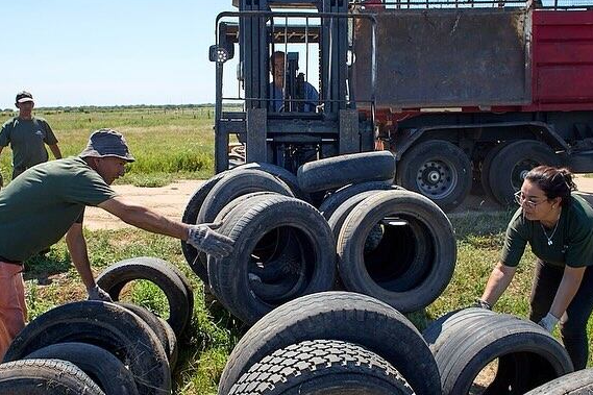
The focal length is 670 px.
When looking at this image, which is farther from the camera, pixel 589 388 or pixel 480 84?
pixel 480 84

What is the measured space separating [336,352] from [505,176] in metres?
9.04

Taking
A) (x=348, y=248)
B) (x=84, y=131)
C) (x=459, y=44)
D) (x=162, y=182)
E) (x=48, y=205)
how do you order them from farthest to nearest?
1. (x=84, y=131)
2. (x=162, y=182)
3. (x=459, y=44)
4. (x=348, y=248)
5. (x=48, y=205)

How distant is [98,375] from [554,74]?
986 cm

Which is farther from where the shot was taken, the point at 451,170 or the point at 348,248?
the point at 451,170

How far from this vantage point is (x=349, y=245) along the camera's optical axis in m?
5.60

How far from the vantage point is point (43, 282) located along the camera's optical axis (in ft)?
24.5

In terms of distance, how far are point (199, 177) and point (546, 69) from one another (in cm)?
942

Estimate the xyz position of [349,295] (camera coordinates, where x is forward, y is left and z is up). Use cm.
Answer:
(364, -29, -53)

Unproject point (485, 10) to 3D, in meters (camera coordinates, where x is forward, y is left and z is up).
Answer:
(10.87, -3.02, 2.99)

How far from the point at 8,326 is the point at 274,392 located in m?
2.25

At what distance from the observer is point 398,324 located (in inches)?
137

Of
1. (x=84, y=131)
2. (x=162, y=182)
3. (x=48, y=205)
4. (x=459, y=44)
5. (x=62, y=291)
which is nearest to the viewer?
(x=48, y=205)

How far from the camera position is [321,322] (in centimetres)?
340

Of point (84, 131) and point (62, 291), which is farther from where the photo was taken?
point (84, 131)

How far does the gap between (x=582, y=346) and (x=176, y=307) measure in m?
3.06

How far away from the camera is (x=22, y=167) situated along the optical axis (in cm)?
866

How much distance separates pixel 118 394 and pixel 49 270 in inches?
195

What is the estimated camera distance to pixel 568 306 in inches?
174

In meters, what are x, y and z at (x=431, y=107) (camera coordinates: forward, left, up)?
(11.04, -2.21, 1.46)

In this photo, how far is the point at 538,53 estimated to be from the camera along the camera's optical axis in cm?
1104

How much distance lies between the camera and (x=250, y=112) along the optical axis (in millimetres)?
7925

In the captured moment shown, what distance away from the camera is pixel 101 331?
394cm
